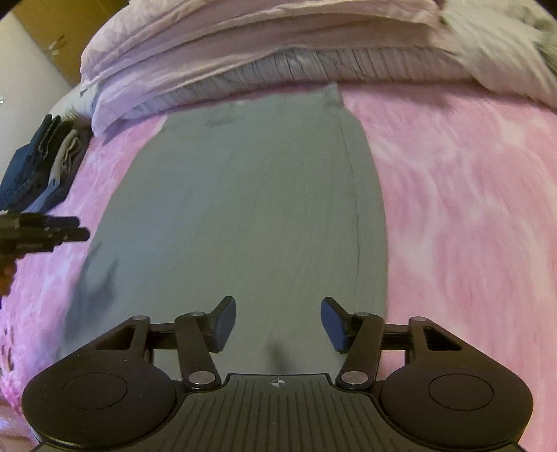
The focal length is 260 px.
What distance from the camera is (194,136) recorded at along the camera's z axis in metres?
0.401

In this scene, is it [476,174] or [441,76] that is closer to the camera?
[476,174]

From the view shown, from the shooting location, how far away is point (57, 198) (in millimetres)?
509

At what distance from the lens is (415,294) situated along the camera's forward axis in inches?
7.99

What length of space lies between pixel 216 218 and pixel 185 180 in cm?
9.7

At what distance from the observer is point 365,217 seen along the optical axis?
25.2 cm

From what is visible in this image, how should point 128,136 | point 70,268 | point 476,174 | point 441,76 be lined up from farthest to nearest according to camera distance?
point 128,136 > point 70,268 > point 441,76 > point 476,174

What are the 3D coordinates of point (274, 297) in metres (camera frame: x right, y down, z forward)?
(0.003, 0.057, 0.247)

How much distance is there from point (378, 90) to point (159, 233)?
15.16 inches

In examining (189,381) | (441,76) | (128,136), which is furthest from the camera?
(128,136)

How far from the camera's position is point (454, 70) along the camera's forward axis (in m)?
0.268

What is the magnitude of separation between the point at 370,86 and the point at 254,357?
1.326 ft

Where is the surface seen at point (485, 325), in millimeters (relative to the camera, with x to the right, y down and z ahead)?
(193, 79, 164)

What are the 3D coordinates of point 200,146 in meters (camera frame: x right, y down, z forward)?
(-0.111, -0.145, 0.384)

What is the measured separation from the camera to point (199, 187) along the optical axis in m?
0.346

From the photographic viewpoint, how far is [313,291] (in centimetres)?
23.8

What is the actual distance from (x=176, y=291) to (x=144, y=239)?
106mm

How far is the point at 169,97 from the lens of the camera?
417 millimetres

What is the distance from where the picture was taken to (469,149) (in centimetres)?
23.5

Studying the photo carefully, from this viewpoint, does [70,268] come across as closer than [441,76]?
No

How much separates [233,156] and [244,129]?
53 mm

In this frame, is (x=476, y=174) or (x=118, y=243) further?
(x=118, y=243)

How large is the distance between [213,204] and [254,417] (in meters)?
0.299
